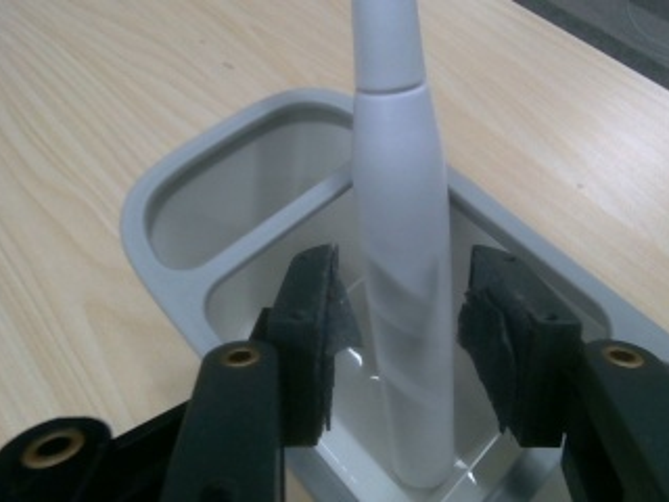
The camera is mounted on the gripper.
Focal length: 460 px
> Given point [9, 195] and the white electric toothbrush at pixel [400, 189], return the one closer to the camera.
the white electric toothbrush at pixel [400, 189]
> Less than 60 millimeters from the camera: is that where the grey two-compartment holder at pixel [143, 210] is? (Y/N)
N
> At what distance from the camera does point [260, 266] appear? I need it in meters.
approximately 0.118 meters
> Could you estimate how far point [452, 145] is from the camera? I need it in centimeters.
approximately 26.9 centimeters
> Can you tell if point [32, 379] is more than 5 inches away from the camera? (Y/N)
Y
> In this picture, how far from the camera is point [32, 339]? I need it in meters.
approximately 0.219 meters
